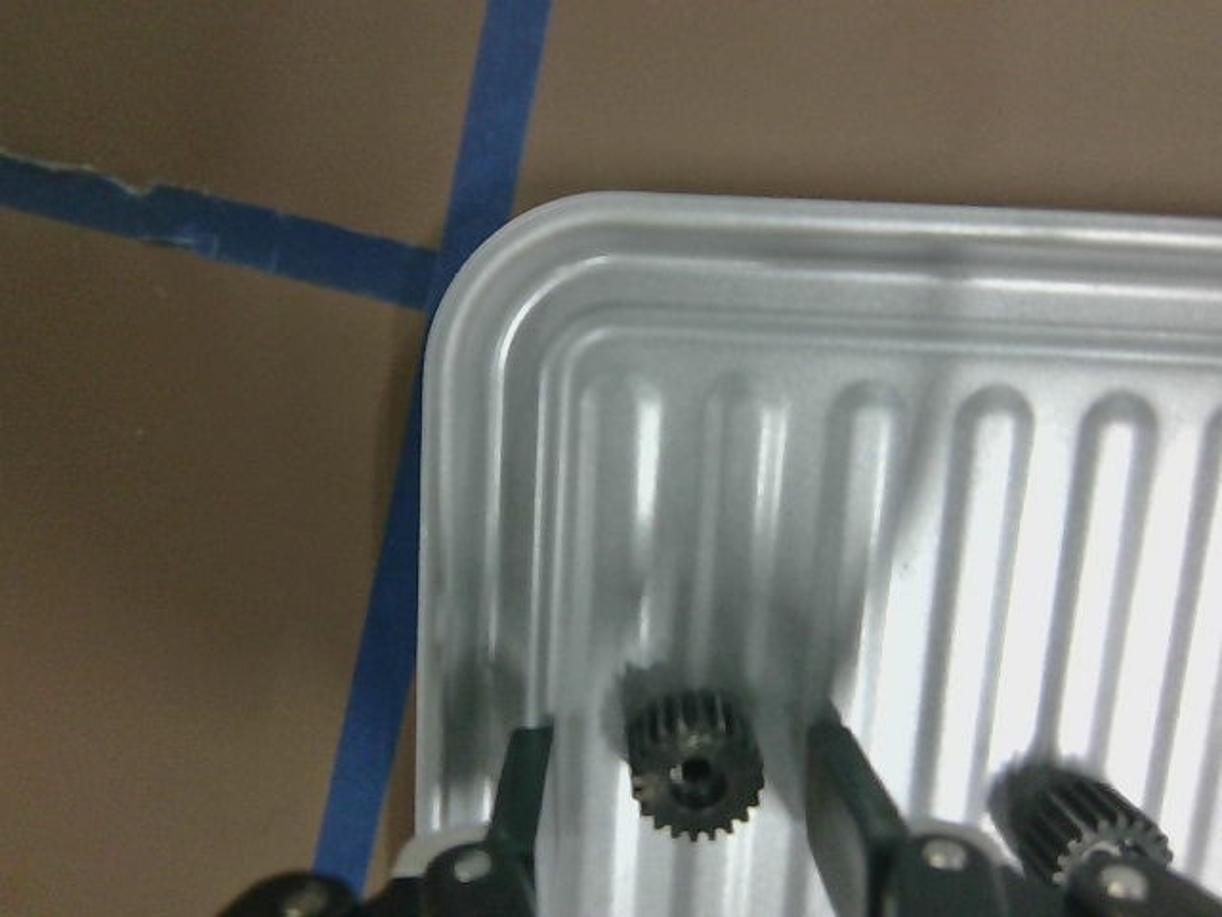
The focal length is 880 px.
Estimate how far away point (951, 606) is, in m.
0.148
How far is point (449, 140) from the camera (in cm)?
14.0
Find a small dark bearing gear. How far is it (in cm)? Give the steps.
Position in the image: (694, 755)
Edge pixels: (686, 693), (704, 833)
Span in pixels = √((704 - 686)² + (833 - 693)²) = 141 px
Real span ≈ 2.2 cm
Distance from the camera = focal length × real span / span in pixels = 880 × 2.2 / 141 = 13.7 cm
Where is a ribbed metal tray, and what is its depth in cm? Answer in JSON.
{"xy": [783, 453], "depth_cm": 14.4}
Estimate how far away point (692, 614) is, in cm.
14.9
